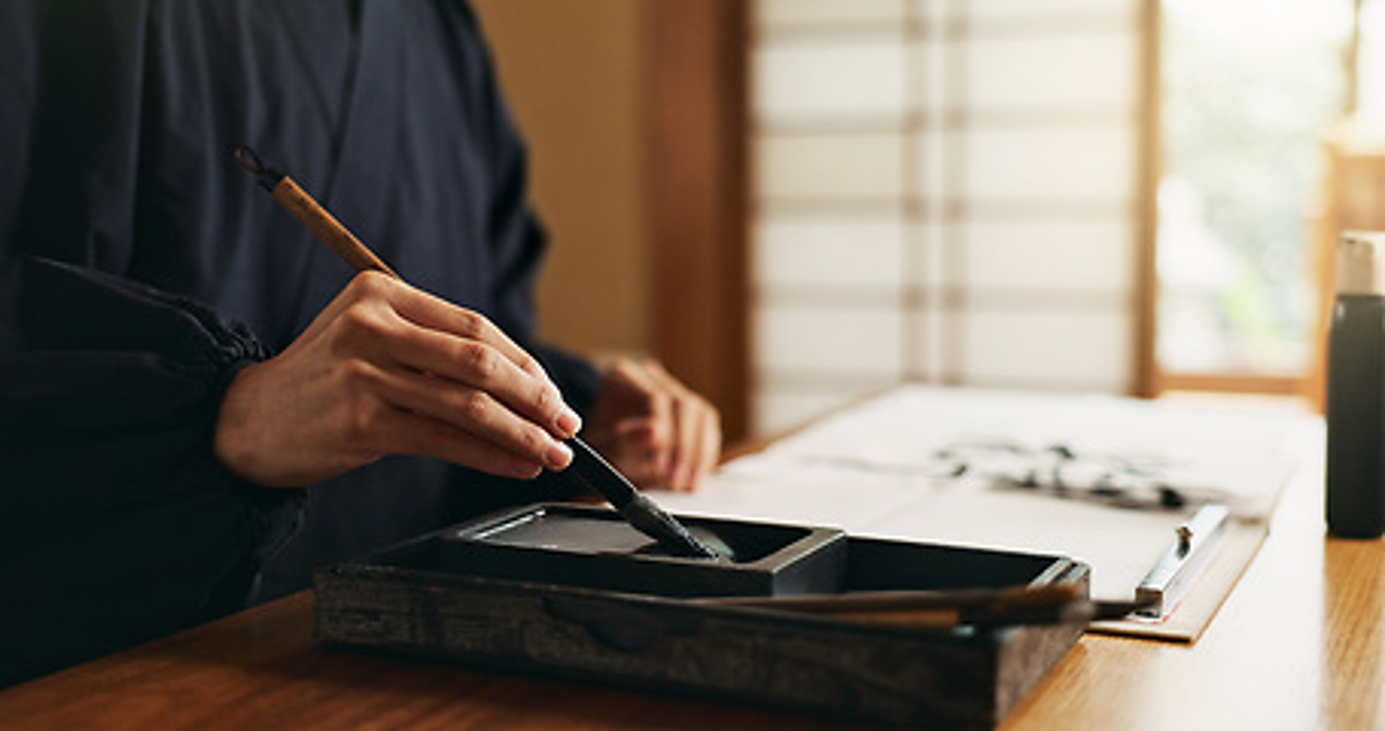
> Length of the calligraphy brush near x=582, y=452? A rough figure will do.
It's about 23 cm long.
> Estimate the true distance between the black ink tray near x=643, y=558 and the calligraphy brush near x=582, y=452. A rough figure will do.
~7 cm
> Depth reading at the black ink tray near x=643, y=558? A rough figure will do.
Looks like 79 cm.
